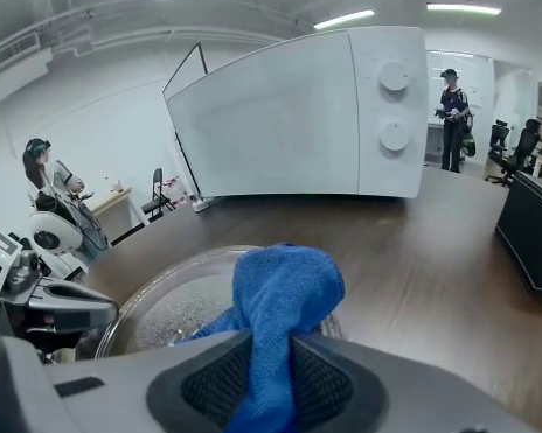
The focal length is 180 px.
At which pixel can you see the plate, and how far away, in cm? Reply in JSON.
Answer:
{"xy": [158, 301], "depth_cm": 17.2}

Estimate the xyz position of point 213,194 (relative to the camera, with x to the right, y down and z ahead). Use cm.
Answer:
(-13.8, -5.5, 41.2)

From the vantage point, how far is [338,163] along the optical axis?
0.868ft

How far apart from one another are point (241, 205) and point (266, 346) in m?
0.313

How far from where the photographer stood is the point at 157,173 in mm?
2136

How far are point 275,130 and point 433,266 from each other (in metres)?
0.285

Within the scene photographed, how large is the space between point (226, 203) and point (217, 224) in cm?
9.7

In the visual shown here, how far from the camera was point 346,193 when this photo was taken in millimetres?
284

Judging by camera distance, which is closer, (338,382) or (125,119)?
(338,382)

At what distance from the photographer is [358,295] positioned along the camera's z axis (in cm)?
14.0

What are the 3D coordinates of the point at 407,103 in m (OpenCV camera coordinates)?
(0.172, -0.152, 0.178)

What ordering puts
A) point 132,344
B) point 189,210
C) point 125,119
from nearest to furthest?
point 132,344
point 189,210
point 125,119

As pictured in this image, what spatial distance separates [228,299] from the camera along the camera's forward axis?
157mm

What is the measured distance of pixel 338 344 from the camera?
0.070 m

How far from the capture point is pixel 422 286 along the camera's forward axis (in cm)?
12.7

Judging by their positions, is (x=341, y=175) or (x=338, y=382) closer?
(x=338, y=382)

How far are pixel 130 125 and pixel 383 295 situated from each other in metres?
3.360

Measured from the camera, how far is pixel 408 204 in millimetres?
251
